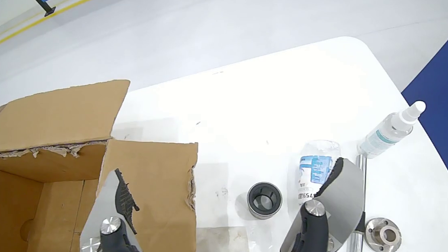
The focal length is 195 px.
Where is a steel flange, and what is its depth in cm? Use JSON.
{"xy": [382, 236], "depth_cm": 29.1}
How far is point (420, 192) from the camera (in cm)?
32.5
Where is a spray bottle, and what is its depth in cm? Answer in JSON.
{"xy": [388, 134], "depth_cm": 28.6}
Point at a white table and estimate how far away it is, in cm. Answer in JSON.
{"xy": [427, 209], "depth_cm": 31.3}
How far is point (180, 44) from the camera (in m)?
1.515
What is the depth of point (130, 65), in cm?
151.2
